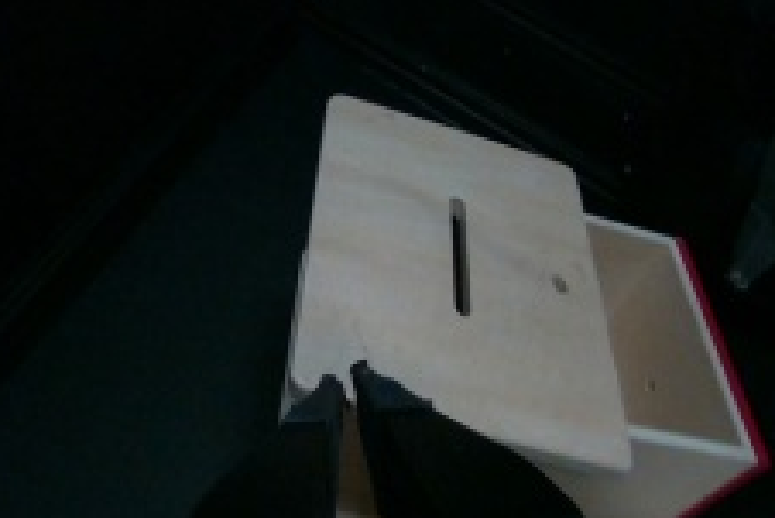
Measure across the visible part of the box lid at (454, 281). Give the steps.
Actual span ≈ 13.3 cm
Edge pixels: (309, 239), (605, 325)
Span in the image = sqrt((605 - 309)^2 + (325 - 239)^2) = 308 px
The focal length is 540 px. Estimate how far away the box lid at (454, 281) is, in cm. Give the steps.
Depth = focal length * actual span / span in the image = 540 * 13.3 / 308 = 23.3 cm
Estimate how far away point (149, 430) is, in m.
0.308
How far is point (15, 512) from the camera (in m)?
0.274
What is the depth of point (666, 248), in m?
0.295
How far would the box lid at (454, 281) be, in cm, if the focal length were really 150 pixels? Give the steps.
Depth = focal length * actual span / span in the image = 150 * 13.3 / 308 = 6.5 cm
